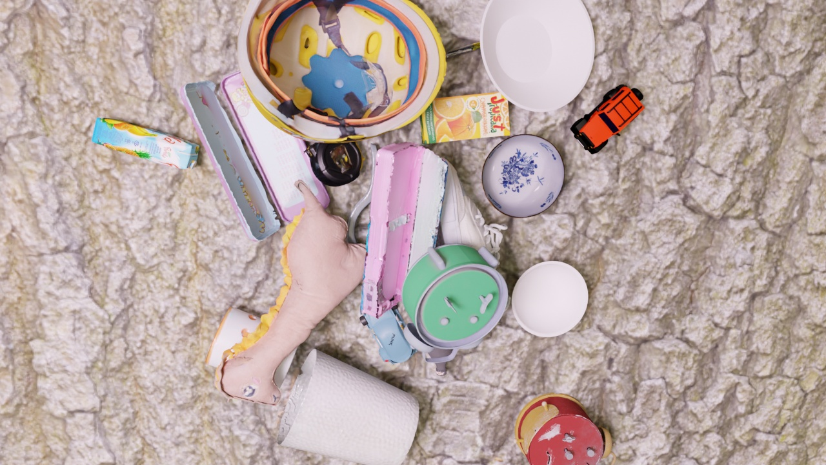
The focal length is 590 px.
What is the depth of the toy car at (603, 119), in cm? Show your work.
Edge pixels: (580, 142), (638, 89)
Real size ≈ 10.8 cm
Apparent size = sqrt((638 - 580)^2 + (142 - 89)^2) = 79 px
Distance = focal length * real size / apparent size = 590 * 10.8 / 79 = 80.7 cm
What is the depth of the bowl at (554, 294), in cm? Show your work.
Edge pixels: (511, 299), (588, 299)
Real size ≈ 11.0 cm
Apparent size = 588 - 511 = 77 px
Distance = focal length * real size / apparent size = 590 * 11.0 / 77 = 84.3 cm
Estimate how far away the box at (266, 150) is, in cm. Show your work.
Edge pixels: (202, 81), (276, 232)
Real size ≈ 22.1 cm
Apparent size = sqrt((276 - 202)^2 + (232 - 81)^2) = 168 px
Distance = focal length * real size / apparent size = 590 * 22.1 / 168 = 77.6 cm
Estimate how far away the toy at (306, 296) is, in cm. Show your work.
Edge pixels: (336, 215), (255, 402)
Real size ≈ 26.0 cm
Apparent size = sqrt((336 - 255)^2 + (402 - 215)^2) = 204 px
Distance = focal length * real size / apparent size = 590 * 26.0 / 204 = 75.2 cm
